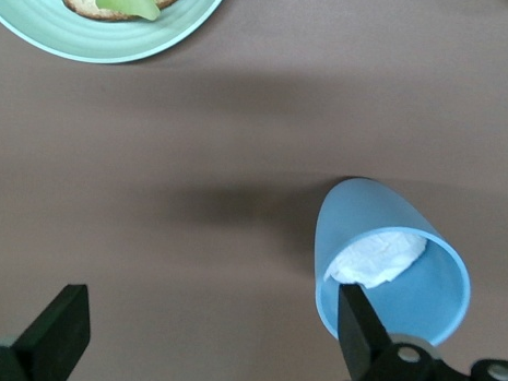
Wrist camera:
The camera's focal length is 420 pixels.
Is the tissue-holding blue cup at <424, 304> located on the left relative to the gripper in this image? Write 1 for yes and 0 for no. 0
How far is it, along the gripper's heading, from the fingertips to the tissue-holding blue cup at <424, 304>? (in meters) 0.084m
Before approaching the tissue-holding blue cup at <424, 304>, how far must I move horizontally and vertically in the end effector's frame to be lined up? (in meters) 0.120m to the right, then 0.048m down
